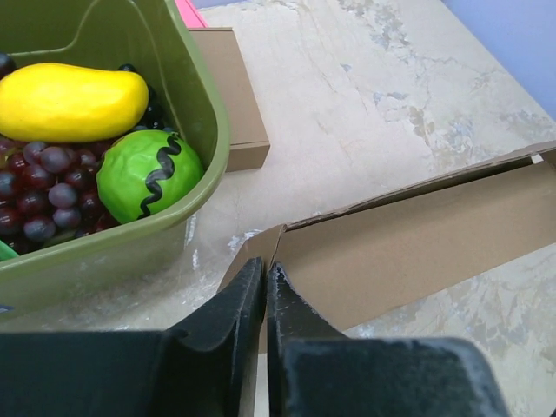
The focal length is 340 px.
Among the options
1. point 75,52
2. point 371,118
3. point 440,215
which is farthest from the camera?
point 371,118

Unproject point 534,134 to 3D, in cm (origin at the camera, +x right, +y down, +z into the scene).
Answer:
(44.1, -13.6, 58.8)

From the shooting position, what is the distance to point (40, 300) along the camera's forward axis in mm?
252

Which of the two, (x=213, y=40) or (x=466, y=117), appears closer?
(x=213, y=40)

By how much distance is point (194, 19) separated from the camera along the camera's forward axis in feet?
1.51

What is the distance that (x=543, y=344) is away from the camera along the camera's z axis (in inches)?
16.39

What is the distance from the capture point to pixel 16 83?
0.26 m

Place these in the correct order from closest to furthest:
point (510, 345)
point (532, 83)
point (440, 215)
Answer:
point (440, 215), point (510, 345), point (532, 83)

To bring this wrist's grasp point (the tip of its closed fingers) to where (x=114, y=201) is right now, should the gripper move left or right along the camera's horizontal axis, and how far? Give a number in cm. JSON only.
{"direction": "left", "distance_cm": 11.4}

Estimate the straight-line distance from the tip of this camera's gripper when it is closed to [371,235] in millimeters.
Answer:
79

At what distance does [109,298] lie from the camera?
319 mm

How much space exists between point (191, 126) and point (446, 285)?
0.797 ft

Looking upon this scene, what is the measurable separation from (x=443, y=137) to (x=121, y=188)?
47.5cm

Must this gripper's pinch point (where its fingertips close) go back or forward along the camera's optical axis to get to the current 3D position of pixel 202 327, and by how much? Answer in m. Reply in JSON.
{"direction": "back", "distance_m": 0.071}

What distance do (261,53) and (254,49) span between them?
0.01m

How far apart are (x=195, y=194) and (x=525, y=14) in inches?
29.74

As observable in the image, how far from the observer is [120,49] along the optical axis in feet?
1.17

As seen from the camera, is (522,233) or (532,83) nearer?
(522,233)

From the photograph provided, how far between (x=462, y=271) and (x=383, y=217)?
0.06 metres

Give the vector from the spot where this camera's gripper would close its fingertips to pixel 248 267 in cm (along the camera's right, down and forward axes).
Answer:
(-0.5, -0.3, -1.8)

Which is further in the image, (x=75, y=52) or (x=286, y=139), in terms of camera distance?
(x=286, y=139)

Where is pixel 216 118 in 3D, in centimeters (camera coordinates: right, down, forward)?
(-4.5, -6.2, 22.7)

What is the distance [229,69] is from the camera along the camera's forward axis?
40.5cm

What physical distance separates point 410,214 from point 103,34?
0.35 m

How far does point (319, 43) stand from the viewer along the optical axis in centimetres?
54.5

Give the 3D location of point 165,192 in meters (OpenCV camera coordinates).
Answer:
(-0.085, -0.014, 0.242)

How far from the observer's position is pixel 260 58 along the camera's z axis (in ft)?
1.63
